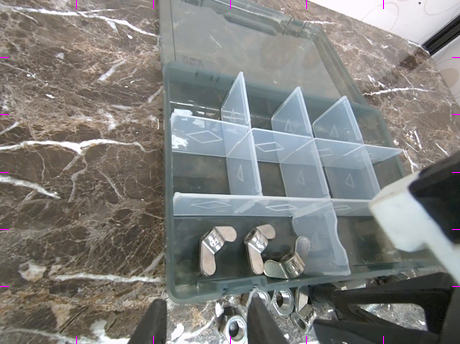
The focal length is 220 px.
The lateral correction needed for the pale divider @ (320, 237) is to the right.
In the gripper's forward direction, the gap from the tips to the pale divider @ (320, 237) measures 105 mm.
